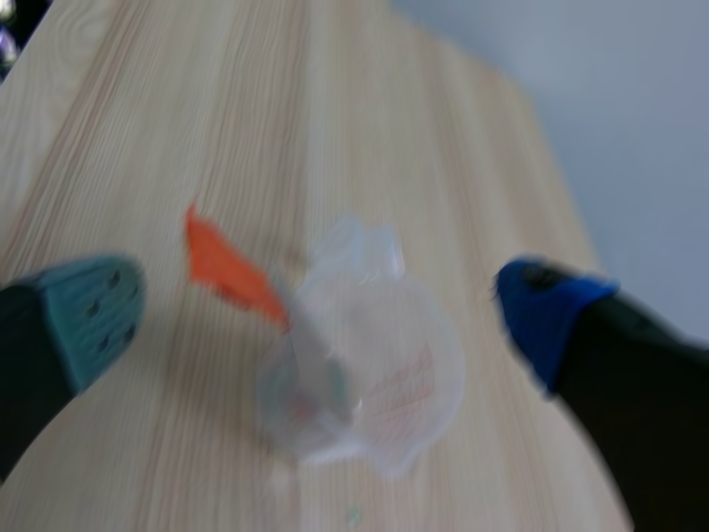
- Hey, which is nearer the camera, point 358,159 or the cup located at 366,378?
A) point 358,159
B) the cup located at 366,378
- B) the cup located at 366,378
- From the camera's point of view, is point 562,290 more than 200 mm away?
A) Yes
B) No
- B) No
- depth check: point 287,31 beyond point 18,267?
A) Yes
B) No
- A) Yes
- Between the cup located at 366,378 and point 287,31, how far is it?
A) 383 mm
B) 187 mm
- A) 383 mm
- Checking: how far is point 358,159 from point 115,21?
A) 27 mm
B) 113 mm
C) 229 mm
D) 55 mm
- C) 229 mm
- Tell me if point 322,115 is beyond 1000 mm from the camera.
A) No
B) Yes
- A) No
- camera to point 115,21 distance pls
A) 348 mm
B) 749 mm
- A) 348 mm
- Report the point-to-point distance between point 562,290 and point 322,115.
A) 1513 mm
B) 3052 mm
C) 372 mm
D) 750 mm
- C) 372 mm
